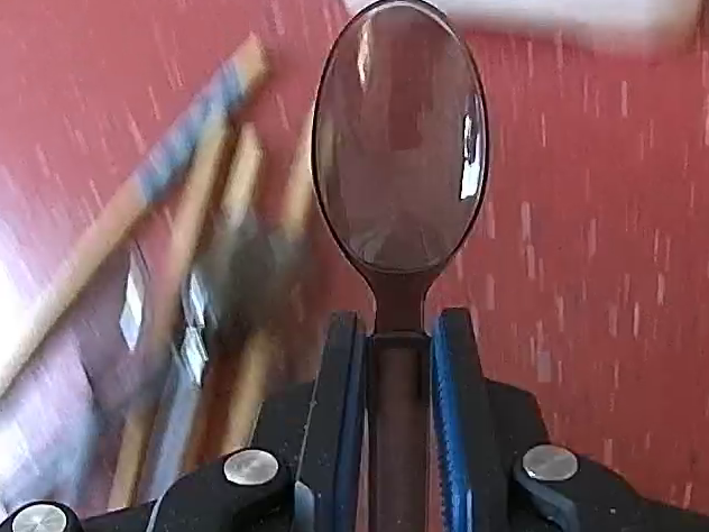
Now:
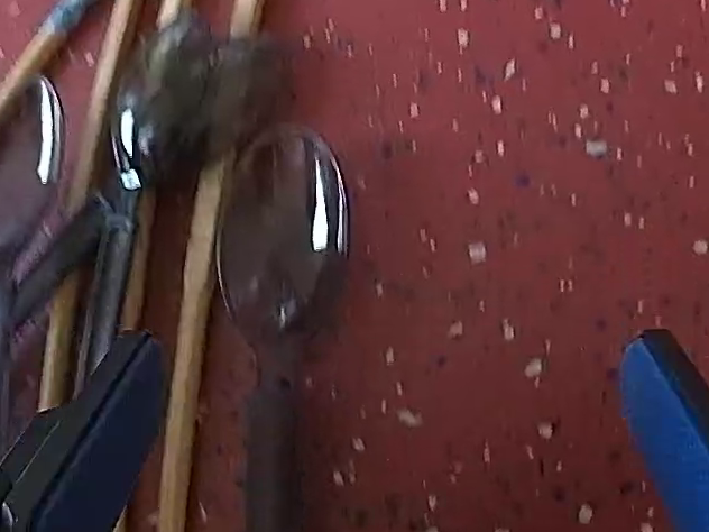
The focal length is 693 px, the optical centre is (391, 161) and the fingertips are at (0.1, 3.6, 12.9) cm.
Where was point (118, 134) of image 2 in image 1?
[190, 299]
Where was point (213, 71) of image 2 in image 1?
[264, 262]
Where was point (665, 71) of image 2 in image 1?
[612, 299]
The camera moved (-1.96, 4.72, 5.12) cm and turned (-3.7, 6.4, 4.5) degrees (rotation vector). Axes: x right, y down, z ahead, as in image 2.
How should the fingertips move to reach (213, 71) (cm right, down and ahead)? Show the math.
Match in image 1: (264, 262)
Lens distortion: small
With the camera's turn undone = (264, 262) rotated by (3.7, -6.4, -4.5) degrees = (190, 232)
Disparity in y = 232 − 71 = 161 px
Pixels from centre = 232 − 161 = 71 px
Depth = (focal length × move down − pixels from centre × move ahead) / disparity = (693 × 4.72 − 71 × 5.12) / 161 = (3270.96 − 363.52) / 161 = 2907.44 / 161 = 18.1 cm
Right of the camera ≈ -4.8 cm
Down from the camera ≈ -2.4 cm
Offset = (right, down, depth) − fingertips = (-4.8, -2.4, 18.1) − (0.1, 3.6, 12.9) = (-4.9, -6.0, 5.2) cm
Between the fingers? no
